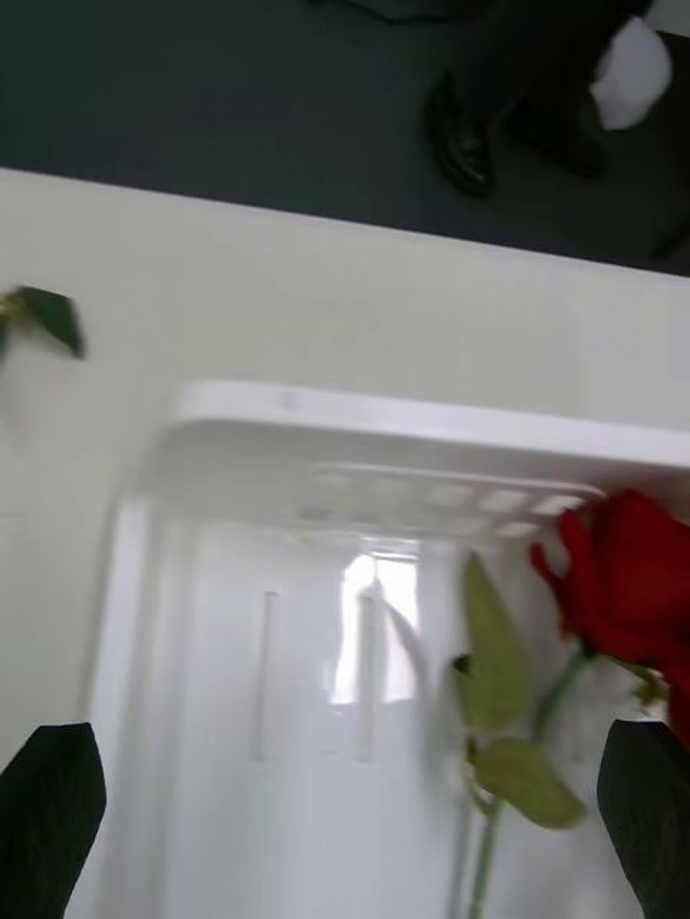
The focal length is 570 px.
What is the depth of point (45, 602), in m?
0.265
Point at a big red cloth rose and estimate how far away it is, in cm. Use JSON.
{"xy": [628, 582], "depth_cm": 19.7}
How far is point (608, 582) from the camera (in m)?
0.202
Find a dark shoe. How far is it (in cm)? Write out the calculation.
Location: (463, 151)
Edges: (433, 147), (485, 130)
Size in pixels = √((485 - 433)² + (147 - 130)²) = 55 px
Real size ≈ 12.8 cm
Depth = focal length × real size / size in pixels = 570 × 12.8 / 55 = 132.7 cm
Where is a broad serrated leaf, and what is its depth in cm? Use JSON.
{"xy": [518, 773], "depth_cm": 22.6}
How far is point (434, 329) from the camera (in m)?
0.348
